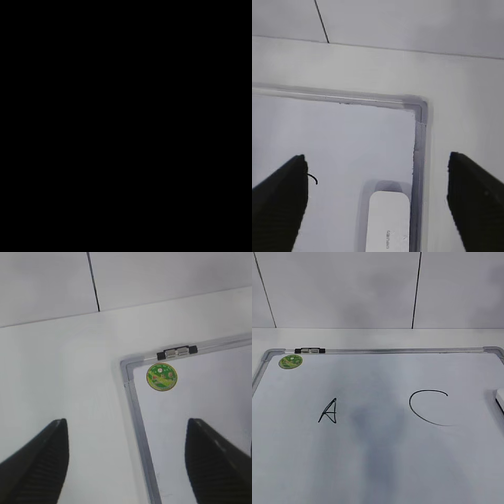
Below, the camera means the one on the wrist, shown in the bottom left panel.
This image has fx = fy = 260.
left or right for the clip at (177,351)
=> Right
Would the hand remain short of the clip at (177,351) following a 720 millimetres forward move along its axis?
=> No
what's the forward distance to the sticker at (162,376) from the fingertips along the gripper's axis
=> Approx. 319 millimetres
